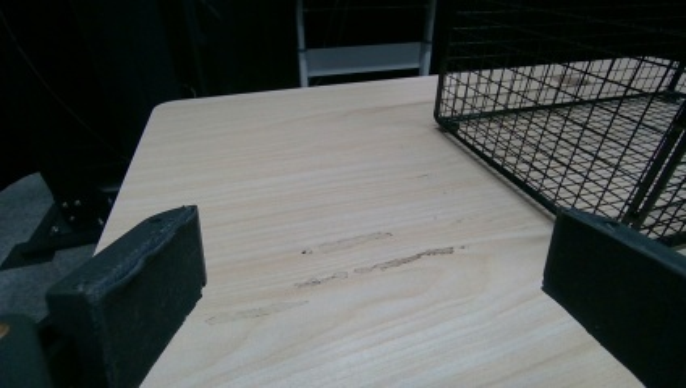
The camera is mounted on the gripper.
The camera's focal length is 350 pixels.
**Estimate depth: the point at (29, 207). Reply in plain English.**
The point at (29, 207) sits 140.0 centimeters from the camera.

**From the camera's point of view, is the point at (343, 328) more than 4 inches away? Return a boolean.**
true

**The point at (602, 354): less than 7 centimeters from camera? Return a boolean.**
false

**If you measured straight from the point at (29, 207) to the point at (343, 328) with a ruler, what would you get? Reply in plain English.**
In the real scene, the point at (29, 207) and the point at (343, 328) are separated by 176.1 centimeters, point to point.

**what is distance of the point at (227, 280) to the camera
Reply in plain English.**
From the lens, the point at (227, 280) is about 19.8 centimeters away.

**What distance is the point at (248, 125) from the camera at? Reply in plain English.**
In this image, the depth of the point at (248, 125) is roughly 39.5 centimeters.

